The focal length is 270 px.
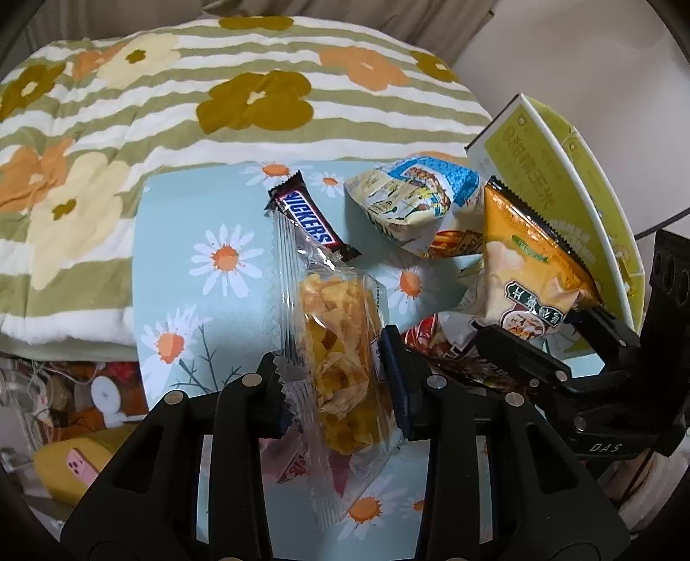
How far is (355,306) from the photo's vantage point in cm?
11.7

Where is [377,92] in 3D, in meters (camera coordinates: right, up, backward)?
(0.097, 0.510, -0.660)

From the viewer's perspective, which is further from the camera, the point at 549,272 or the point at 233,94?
the point at 233,94

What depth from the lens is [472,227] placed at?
185 millimetres

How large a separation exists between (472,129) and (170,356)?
3.189ft

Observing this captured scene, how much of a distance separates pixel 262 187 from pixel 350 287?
0.146 metres

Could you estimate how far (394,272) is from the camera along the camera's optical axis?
22.9cm

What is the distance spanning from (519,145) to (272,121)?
1.541 ft

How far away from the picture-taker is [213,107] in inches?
17.95

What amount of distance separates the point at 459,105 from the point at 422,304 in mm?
900

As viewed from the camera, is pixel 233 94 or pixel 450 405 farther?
pixel 233 94

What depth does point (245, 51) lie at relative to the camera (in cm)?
57.1

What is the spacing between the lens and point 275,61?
582 millimetres

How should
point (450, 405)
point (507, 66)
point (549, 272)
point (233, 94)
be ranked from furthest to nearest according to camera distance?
1. point (507, 66)
2. point (233, 94)
3. point (549, 272)
4. point (450, 405)

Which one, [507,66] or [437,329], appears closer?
[437,329]

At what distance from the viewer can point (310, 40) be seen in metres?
0.671

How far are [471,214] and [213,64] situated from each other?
2.550ft

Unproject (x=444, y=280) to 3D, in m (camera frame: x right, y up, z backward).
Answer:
(0.096, -0.015, -0.244)

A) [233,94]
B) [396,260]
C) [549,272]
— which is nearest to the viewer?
[549,272]

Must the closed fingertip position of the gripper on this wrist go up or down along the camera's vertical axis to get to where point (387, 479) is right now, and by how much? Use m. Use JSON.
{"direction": "down", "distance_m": 0.137}

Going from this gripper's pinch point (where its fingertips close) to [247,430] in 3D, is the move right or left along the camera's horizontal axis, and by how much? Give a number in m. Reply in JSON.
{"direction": "left", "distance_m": 0.025}

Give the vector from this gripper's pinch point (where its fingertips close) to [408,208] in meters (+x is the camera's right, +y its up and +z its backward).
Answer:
(0.035, 0.066, -0.012)

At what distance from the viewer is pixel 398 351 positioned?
0.093 meters

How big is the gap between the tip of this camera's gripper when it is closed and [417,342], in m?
0.062

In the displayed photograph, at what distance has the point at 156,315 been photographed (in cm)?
15.3

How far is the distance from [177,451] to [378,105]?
0.776 metres

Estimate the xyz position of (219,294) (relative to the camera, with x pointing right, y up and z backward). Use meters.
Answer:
(-0.090, -0.021, -0.175)
